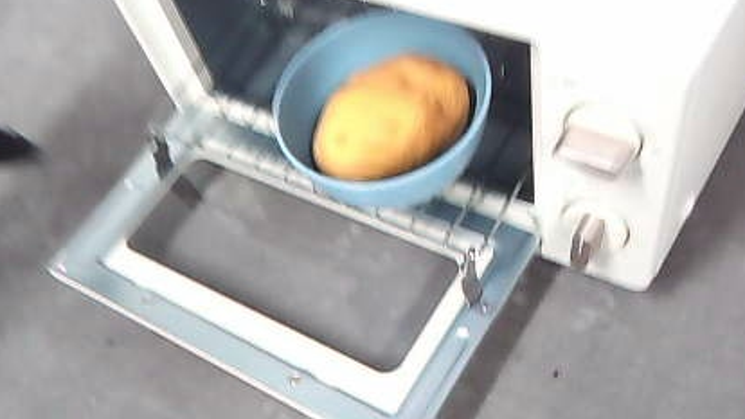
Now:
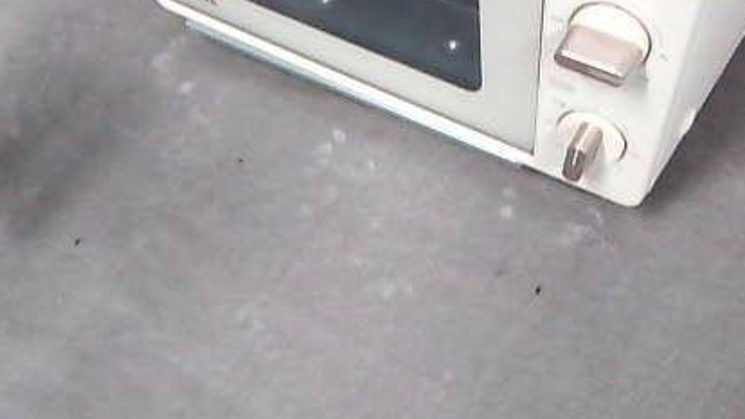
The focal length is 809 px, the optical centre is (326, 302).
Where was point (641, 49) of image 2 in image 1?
[634, 144]
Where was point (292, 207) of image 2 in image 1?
[313, 302]
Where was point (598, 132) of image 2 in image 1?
[600, 222]
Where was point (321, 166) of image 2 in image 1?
[340, 259]
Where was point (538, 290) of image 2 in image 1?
[556, 374]
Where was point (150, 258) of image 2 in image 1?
[179, 355]
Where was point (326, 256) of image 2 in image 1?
[348, 347]
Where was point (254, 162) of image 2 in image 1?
[276, 260]
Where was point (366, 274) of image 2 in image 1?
[387, 363]
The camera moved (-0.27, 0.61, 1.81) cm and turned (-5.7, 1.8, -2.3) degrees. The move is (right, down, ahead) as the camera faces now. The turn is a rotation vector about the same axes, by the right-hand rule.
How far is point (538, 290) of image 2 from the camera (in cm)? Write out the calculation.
Match in image 1: (556, 374)
Lens distortion: small
Without the rotation = (556, 374) rotated by (5.7, -1.8, 2.3) degrees = (526, 302)
Shift in x = 526 − 538 = -12 px
Pixels from centre = 526 − 326 = 200 px
Depth = (focal length × move right − pixels from centre × move ahead) / shift = (809 × (-0.27) − 200 × 1.81) / (-12) = (-218.43 − 362) / (-12) = -580.43 / (-12) = 48.4 cm
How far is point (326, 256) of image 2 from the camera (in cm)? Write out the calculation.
Match in image 1: (348, 347)
Lens distortion: small
Without the rotation = (348, 347) rotated by (5.7, -1.8, 2.3) degrees = (322, 267)
Shift in y = 267 − 256 = 11 px
Pixels from centre = 267 − 302 = -35 px
Depth = (focal length × move down − pixels from centre × move ahead) / shift = (809 × 0.61 − (-35) × 1.81) / 11 = (493.49 − (-63.35)) / 11 = 556.84 / 11 = 50.6 cm
